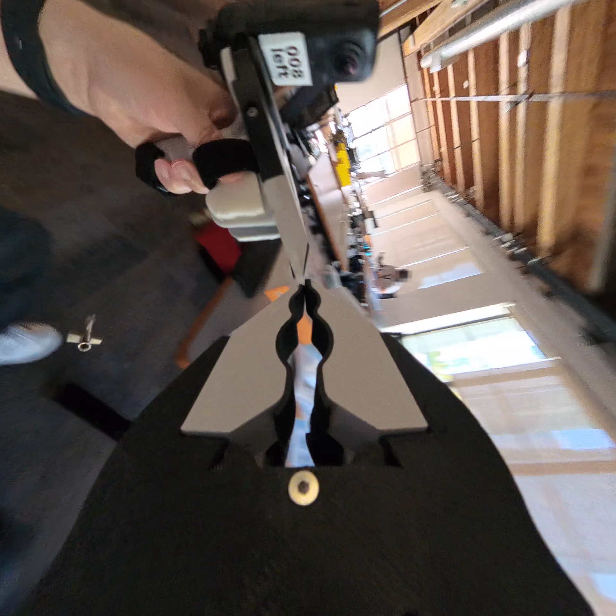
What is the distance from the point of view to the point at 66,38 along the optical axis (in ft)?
0.502

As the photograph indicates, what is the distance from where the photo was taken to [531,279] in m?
4.439

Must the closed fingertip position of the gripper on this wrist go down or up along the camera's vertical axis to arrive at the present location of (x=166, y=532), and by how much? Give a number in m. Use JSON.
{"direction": "down", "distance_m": 0.052}

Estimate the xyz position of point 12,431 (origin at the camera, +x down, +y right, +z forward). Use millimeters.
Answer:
(350, -841, 736)

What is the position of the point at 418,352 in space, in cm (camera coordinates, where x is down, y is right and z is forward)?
(83.1, 205.2, 479.9)

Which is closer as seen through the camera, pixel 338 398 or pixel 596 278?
pixel 338 398

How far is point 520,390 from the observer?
11.632 feet

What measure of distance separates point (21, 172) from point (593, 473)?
489.7 centimetres

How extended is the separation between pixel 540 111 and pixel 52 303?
5.187 meters

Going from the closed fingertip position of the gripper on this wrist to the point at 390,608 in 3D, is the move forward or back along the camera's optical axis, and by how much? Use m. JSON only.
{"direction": "back", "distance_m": 0.116}

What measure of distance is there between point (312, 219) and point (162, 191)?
180.8cm

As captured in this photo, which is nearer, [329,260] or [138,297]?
[138,297]

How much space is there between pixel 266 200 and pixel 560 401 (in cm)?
462.4

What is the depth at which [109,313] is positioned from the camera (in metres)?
1.064

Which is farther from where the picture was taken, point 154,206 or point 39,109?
point 154,206

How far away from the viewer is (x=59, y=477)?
2.627ft

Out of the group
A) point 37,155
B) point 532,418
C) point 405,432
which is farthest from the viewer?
point 532,418

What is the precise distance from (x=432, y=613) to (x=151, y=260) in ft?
5.059

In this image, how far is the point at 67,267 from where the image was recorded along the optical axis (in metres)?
0.970

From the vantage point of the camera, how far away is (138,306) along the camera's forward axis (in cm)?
118.4

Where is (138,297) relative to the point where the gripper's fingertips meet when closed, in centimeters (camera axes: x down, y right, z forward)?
(-3.5, -78.4, 104.7)

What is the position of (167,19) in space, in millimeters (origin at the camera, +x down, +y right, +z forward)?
(-2215, -1078, 1985)

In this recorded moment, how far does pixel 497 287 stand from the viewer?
4655 millimetres

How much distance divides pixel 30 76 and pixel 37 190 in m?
1.158

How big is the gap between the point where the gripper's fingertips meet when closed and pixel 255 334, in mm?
64

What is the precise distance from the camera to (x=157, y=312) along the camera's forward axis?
1.265 metres

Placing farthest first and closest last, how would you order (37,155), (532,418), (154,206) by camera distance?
1. (532,418)
2. (154,206)
3. (37,155)
